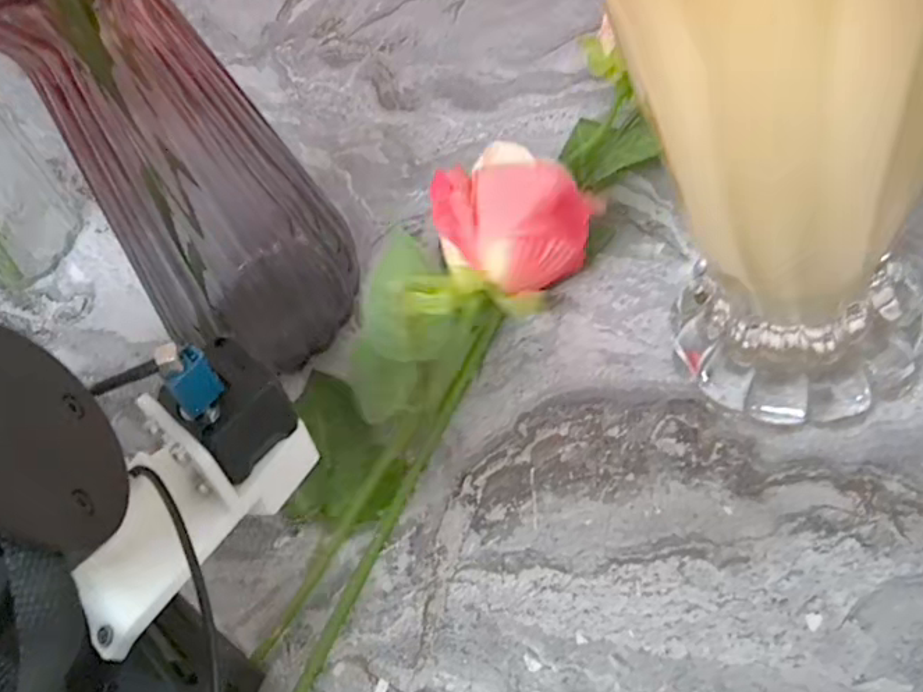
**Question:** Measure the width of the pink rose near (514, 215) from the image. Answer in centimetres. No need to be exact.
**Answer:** 7

